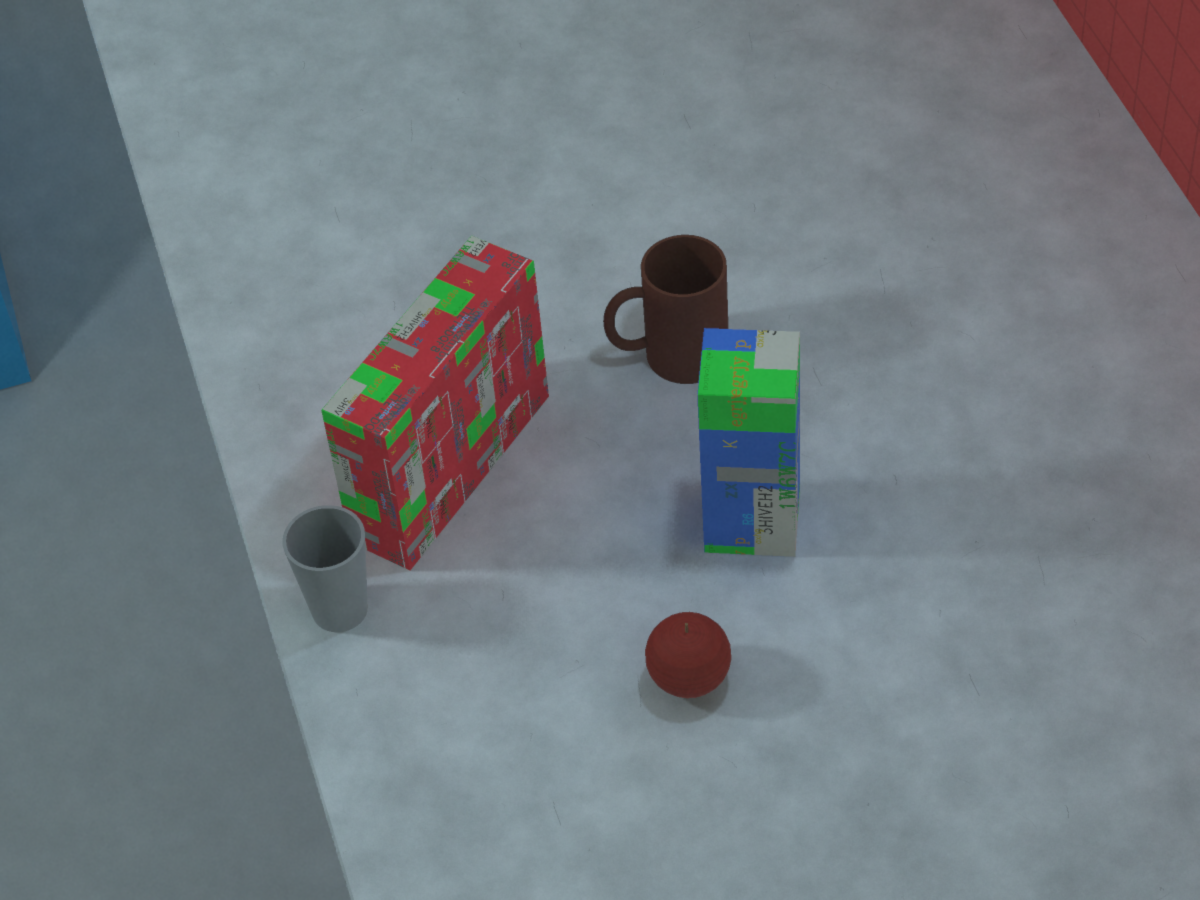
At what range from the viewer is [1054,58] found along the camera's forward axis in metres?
2.506

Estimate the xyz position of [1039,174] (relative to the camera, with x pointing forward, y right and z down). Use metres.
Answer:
(2.407, 0.406, -0.255)

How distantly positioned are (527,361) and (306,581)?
284 millimetres

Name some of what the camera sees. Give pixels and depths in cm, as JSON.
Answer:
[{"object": "mug", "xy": [676, 305], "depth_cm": 219.2}]

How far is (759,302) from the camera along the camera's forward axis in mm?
2325

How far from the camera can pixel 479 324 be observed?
2.094 m

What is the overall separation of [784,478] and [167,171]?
751mm

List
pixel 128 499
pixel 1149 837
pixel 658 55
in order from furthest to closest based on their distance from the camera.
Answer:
1. pixel 128 499
2. pixel 658 55
3. pixel 1149 837

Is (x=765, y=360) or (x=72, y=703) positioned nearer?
(x=765, y=360)

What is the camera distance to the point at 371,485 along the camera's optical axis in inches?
82.20

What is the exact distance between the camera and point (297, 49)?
257.8cm

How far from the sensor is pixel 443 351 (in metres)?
2.077

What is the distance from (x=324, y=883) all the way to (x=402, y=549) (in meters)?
0.802

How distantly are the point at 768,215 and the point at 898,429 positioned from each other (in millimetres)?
280

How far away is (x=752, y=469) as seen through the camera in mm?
2059

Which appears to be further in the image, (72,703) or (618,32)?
(72,703)

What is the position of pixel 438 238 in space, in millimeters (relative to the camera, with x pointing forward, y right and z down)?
(2399, -149, -195)

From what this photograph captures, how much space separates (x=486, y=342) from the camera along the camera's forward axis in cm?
211.6
